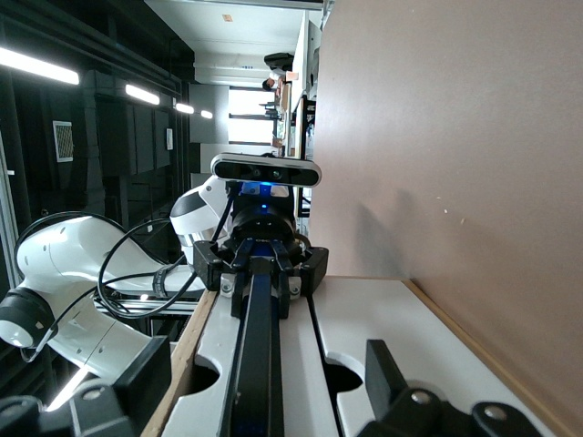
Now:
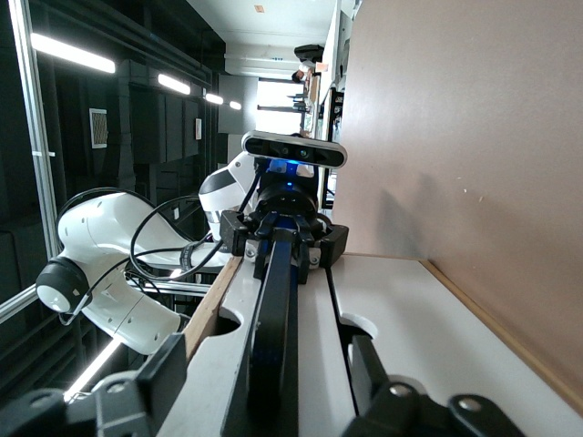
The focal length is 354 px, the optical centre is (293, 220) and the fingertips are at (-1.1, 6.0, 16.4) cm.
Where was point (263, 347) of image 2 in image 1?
[244, 422]
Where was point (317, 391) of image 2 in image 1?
out of view
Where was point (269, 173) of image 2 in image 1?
[242, 196]
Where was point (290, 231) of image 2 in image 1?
[267, 259]
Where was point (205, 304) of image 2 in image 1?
[178, 353]
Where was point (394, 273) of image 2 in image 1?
[378, 297]
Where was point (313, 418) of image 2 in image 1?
out of view
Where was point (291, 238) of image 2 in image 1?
[270, 268]
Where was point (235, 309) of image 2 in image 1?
[212, 357]
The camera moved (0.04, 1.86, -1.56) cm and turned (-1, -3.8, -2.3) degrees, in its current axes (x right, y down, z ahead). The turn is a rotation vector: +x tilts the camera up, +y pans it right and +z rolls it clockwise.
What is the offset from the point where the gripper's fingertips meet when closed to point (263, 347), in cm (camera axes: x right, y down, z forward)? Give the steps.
Same point in image 1: (244, 422)
Lens distortion: small
With the camera's turn undone = (244, 422) rotated by (1, 3.8, 2.3) degrees = (260, 411)
Disparity in y = 411 - 347 = 64 px
Pixels from centre = 411 - 220 = 191 px
Depth = (focal length * move down - pixels from centre * move ahead) / disparity = (354 * 1.86 - 191 * (-1.56)) / 64 = (658.44 - (-297.96)) / 64 = 956.4 / 64 = 14.9 cm
Right of the camera = (x - centre x) * depth / focal length = (263 - 293) * 14.9 / 354 = -1.3 cm
Down from the camera = (y - centre y) * depth / focal length = (347 - 220) * 14.9 / 354 = 5.3 cm
From the fingertips = (right, down, depth) - fingertips = (-1.3, 5.3, 14.9) - (-1.1, 6.0, 16.4) = (-0.2, -0.7, -1.5) cm
Would closing now pinch that exact spot? yes
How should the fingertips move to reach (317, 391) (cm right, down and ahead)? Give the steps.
Same point in image 1: out of view, so can't triangulate
Estimated depth ≈ 17.0 cm
Right of the camera = (x - centre x) * depth / focal length = (317 - 293) * 17.0 / 354 = 1.2 cm
Down from the camera = (y - centre y) * depth / focal length = (391 - 220) * 17.0 / 354 = 8.2 cm
From the fingertips = (right, down, depth) - fingertips = (1.2, 8.2, 17.0) - (-1.1, 6.0, 16.4) = (2.3, 2.2, 0.6) cm
Would closing now pinch that exact spot? no
